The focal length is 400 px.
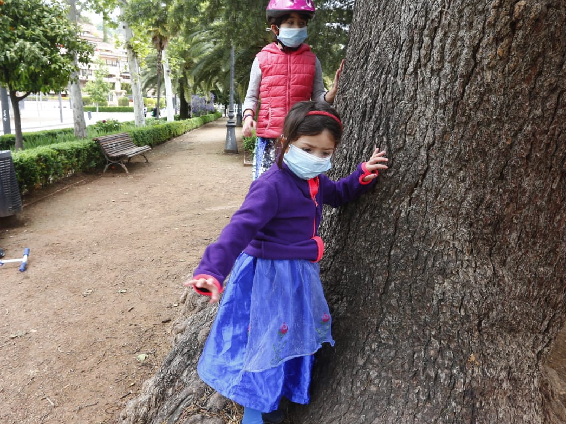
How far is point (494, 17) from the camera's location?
134 cm

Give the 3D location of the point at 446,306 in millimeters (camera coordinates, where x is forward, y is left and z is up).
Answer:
(1594, -604, -351)

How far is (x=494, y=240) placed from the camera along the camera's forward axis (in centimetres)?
153

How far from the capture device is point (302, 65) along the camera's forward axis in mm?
2695

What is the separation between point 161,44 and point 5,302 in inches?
606

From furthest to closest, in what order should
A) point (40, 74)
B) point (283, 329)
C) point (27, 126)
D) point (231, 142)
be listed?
1. point (27, 126)
2. point (231, 142)
3. point (40, 74)
4. point (283, 329)

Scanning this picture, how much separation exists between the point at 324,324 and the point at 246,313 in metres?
0.32

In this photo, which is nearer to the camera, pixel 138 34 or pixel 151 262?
pixel 151 262

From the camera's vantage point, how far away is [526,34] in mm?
1311

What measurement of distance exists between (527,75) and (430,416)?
4.05 feet

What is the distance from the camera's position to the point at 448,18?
56.5 inches

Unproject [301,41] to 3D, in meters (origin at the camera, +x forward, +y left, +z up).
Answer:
(2.62, -0.12, 1.11)

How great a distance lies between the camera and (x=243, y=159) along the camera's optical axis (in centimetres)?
1220

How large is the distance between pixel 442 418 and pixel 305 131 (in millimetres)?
1188

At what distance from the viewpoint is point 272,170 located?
166cm

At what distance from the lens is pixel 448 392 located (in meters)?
1.60

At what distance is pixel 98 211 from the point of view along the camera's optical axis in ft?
21.0

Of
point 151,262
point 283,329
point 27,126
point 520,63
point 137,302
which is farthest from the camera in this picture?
point 27,126

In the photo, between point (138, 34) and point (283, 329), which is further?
point (138, 34)

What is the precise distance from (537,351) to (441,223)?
671mm

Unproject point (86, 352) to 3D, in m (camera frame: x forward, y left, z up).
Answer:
(2.98, 1.50, -1.06)

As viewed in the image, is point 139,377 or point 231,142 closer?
point 139,377

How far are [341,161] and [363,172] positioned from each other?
27 cm
